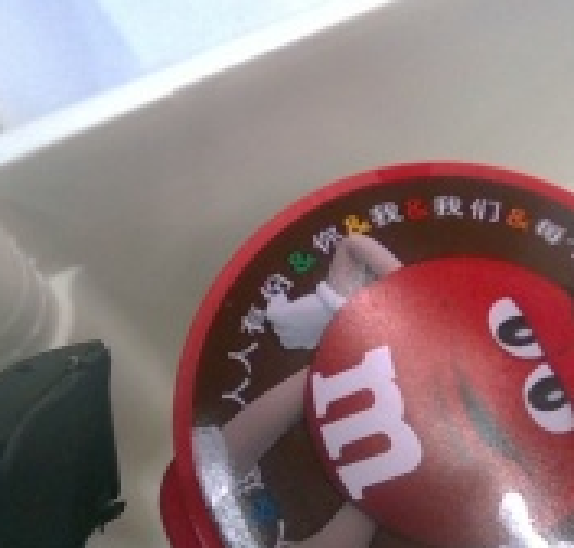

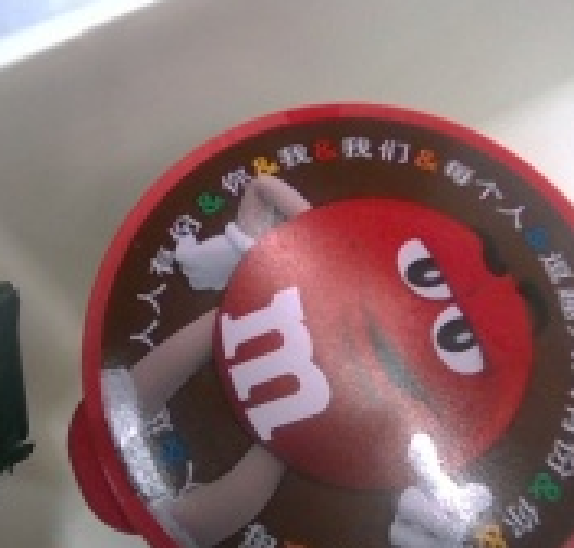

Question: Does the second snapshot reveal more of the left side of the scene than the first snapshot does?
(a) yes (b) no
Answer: (b)

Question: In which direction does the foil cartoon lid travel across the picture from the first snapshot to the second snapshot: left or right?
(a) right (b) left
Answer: (b)

